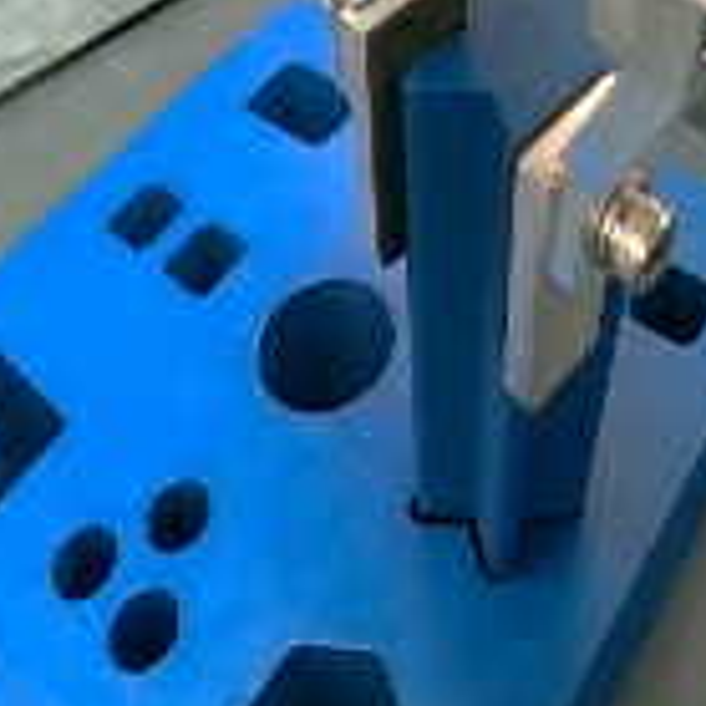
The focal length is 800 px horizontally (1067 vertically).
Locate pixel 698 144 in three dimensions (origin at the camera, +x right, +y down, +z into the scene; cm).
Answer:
(15.0, -6.8, 33.6)

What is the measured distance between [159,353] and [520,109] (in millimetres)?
159

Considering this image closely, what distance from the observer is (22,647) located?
0.688 feet

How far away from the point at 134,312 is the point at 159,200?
0.049m

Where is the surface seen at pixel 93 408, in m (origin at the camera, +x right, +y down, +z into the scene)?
(-0.078, 0.013, 0.250)

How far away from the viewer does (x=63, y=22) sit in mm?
458

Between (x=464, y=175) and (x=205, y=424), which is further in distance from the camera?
(x=205, y=424)

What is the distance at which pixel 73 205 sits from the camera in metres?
0.305

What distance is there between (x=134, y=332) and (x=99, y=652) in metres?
0.086

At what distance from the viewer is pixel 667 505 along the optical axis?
7.71 inches

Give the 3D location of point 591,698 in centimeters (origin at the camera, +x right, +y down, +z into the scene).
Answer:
(6.0, 6.6, 19.1)

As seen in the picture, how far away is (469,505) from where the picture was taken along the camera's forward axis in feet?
0.641

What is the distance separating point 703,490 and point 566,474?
0.209ft

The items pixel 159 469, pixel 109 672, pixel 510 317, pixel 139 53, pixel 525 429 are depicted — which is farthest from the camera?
pixel 139 53

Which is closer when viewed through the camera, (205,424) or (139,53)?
(205,424)

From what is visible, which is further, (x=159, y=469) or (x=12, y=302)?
(x=12, y=302)

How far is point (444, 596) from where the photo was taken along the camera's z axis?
19.4 cm

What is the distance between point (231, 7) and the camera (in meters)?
0.464

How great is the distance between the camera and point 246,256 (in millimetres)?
274

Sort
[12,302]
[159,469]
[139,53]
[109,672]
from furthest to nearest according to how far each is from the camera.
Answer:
[139,53]
[12,302]
[159,469]
[109,672]

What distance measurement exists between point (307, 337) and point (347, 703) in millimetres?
97

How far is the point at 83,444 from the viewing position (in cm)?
24.3
